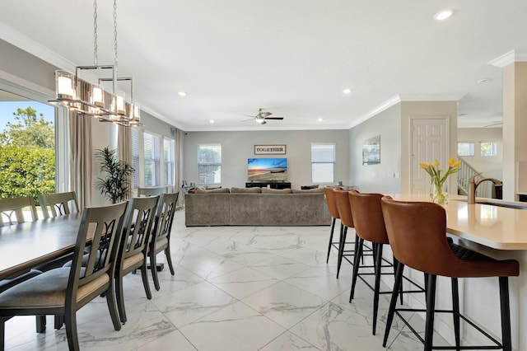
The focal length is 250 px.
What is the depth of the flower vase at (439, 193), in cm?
233.9
